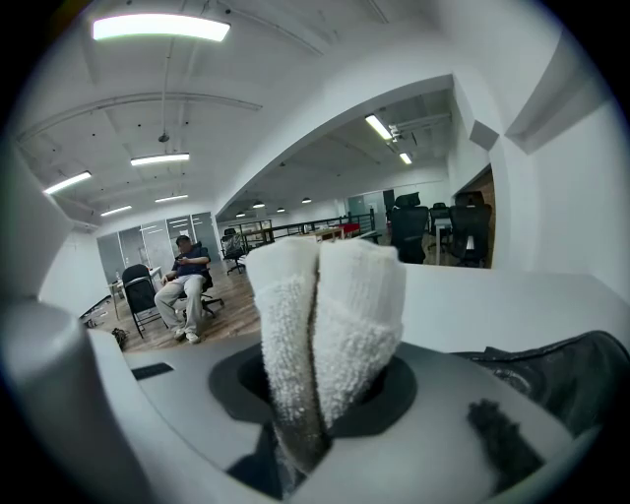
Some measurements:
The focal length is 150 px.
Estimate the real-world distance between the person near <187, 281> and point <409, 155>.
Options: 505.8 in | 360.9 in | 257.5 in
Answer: 257.5 in
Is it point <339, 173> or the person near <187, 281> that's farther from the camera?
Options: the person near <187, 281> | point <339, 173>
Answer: point <339, 173>
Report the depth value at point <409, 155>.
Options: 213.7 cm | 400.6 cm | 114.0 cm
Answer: 400.6 cm
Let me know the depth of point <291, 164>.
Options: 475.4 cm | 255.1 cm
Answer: 475.4 cm
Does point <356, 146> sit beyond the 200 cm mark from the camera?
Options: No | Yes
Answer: Yes
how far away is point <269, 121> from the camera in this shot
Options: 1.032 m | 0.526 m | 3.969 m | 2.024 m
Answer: 2.024 m
